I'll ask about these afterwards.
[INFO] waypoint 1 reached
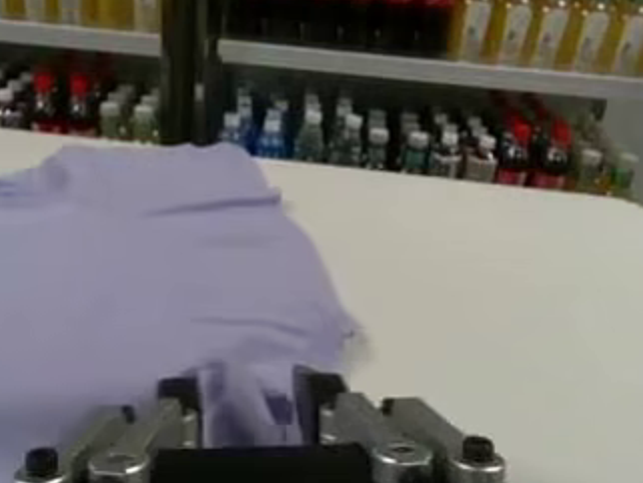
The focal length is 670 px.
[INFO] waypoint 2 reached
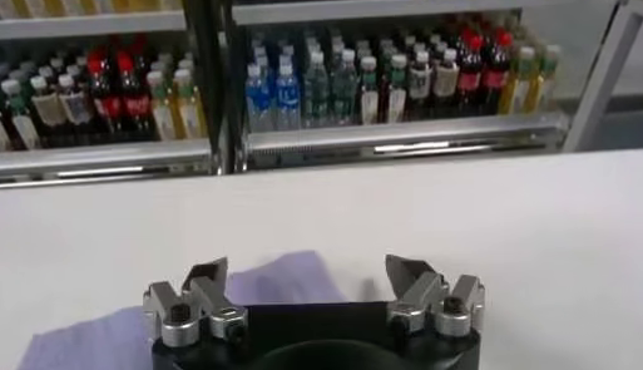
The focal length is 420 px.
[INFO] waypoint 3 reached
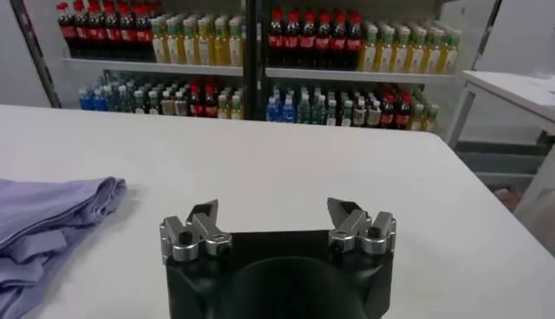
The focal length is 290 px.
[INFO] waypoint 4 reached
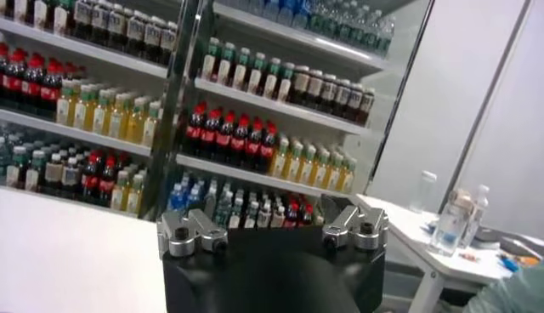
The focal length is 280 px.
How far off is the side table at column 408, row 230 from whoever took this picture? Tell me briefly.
Estimated at 36.9 inches.
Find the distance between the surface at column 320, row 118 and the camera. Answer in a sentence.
The surface at column 320, row 118 sits about 53.3 inches away.
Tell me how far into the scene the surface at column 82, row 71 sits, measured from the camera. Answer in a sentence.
The camera is 54.3 inches from the surface at column 82, row 71.
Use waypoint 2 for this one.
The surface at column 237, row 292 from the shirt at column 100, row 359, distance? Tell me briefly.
Estimated: 2.7 inches.
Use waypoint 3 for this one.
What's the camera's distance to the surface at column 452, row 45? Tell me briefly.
50.1 inches from the camera.
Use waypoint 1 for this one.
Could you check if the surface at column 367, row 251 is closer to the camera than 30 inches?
yes
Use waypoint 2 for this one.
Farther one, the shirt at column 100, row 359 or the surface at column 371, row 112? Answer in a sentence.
It's the surface at column 371, row 112.
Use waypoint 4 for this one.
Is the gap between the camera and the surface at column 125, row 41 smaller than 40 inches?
no
